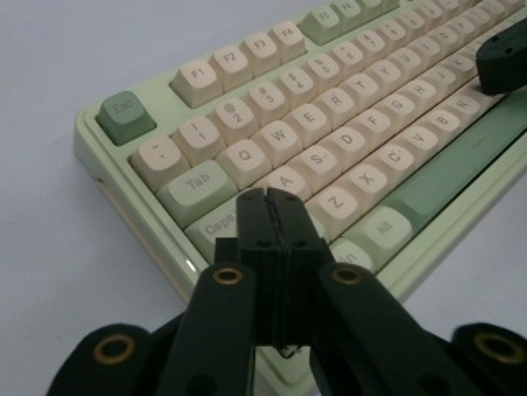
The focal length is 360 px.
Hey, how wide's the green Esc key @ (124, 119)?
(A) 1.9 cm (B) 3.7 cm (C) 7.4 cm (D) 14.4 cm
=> A
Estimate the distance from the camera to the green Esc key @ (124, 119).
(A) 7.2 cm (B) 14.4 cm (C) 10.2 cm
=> B
